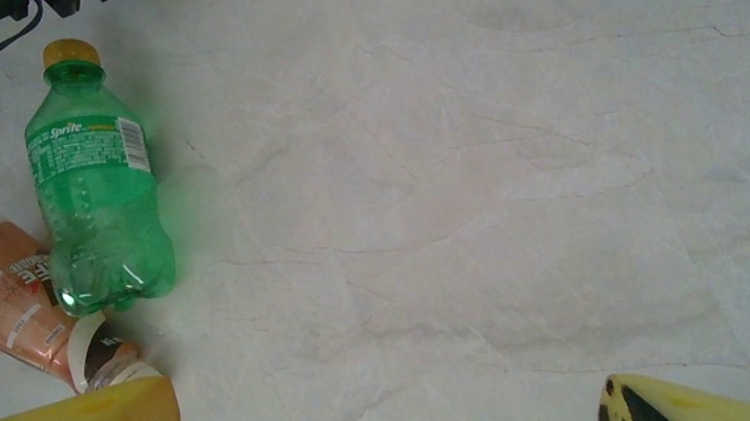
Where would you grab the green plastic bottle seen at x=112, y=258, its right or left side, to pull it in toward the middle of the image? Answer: Right
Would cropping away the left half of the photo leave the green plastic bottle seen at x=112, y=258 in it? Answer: No
